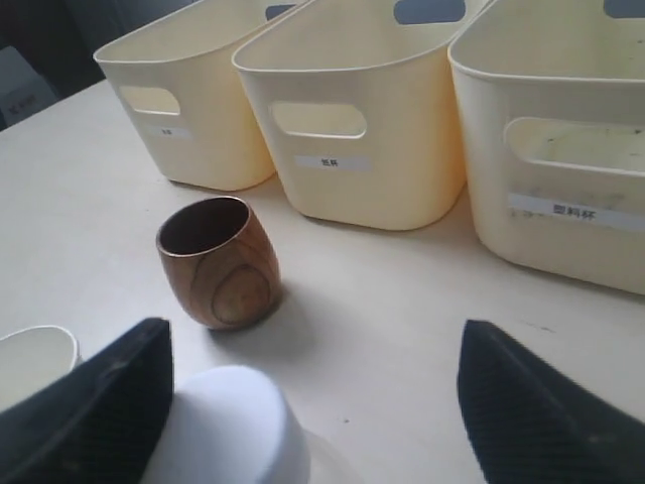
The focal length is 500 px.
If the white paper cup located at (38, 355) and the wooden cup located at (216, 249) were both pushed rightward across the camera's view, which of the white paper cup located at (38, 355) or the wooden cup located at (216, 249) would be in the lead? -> the wooden cup
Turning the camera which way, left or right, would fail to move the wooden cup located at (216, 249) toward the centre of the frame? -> right
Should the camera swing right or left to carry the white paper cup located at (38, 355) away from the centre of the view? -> right
